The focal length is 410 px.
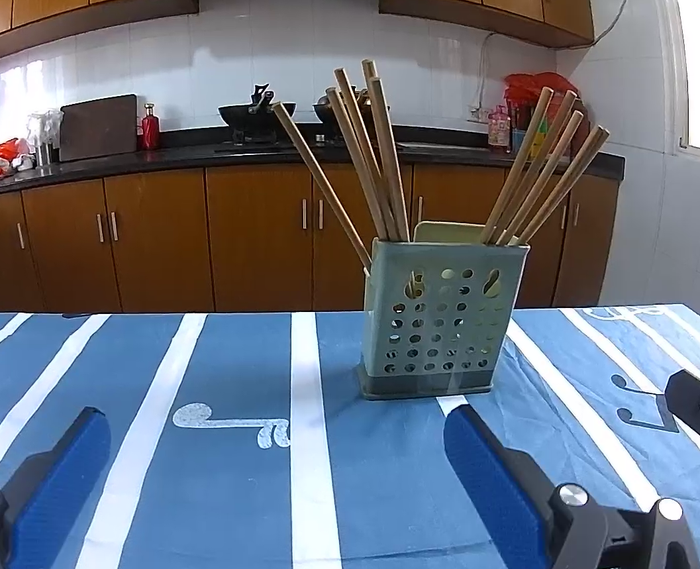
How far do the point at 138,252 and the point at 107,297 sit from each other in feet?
0.776

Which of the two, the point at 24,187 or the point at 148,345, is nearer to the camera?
the point at 148,345

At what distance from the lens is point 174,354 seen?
0.384 m

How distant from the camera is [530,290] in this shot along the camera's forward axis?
5.797 feet

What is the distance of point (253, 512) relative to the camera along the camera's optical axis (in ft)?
0.733

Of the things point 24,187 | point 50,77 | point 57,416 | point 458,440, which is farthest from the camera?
point 50,77

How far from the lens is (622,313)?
55.4 cm

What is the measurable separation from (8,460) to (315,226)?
130.1 centimetres

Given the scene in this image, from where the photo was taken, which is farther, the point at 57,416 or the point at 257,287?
the point at 257,287

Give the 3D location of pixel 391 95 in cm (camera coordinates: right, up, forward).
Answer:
(23.6, 93.5, 187.0)

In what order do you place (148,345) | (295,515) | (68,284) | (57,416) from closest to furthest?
(295,515), (57,416), (148,345), (68,284)

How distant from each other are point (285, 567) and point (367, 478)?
0.089 meters

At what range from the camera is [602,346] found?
455mm

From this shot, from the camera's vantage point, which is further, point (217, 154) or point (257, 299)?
point (257, 299)

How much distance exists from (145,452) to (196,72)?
6.113 feet

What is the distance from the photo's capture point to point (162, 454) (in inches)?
10.17

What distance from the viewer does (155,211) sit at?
1305mm

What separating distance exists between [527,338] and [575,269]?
5.227ft

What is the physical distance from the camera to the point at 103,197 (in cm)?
123.9

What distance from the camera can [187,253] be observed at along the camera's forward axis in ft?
4.558

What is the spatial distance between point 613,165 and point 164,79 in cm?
224.3

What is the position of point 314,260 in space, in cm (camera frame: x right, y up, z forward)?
(-12.9, 8.8, 150.5)

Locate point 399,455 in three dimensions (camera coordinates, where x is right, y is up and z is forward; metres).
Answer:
(0.040, -0.126, 0.283)
